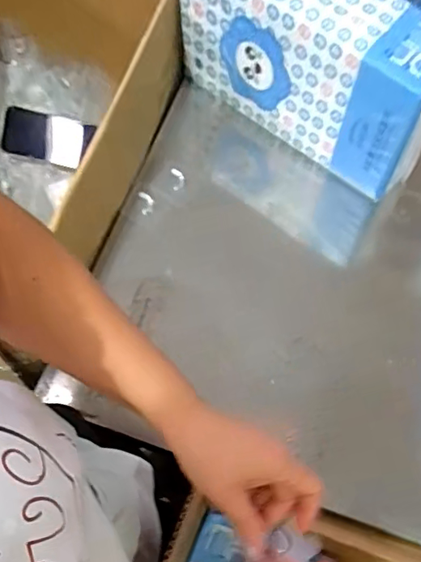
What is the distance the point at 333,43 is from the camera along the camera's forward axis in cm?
62.7

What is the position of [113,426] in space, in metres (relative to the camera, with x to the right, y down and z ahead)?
(-0.110, 0.167, 0.555)

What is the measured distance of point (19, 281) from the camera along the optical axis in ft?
1.157

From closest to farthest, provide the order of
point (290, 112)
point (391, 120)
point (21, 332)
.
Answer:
point (21, 332) < point (391, 120) < point (290, 112)

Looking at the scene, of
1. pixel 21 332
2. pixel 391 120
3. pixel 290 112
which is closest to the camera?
pixel 21 332

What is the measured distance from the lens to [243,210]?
2.310 ft

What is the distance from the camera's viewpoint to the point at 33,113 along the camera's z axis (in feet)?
3.309

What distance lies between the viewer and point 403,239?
77.3 centimetres

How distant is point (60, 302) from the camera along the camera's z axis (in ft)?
1.142

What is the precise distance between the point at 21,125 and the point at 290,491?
84.9 centimetres

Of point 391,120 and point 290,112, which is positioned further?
point 290,112

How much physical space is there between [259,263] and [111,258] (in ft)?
0.608

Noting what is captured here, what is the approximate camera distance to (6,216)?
0.361 metres

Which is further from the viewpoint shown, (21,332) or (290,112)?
(290,112)

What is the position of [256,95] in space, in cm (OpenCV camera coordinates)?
(5.9, -21.7, 75.4)

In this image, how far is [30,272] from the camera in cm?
35.2

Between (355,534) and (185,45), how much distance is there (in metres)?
0.649

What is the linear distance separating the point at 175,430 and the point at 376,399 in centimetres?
52.9

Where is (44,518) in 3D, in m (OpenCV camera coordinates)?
(-0.076, 0.107, 0.212)

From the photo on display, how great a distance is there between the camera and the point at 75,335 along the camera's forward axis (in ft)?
1.138

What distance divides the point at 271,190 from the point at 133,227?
233 millimetres

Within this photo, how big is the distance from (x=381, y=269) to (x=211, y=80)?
348 millimetres
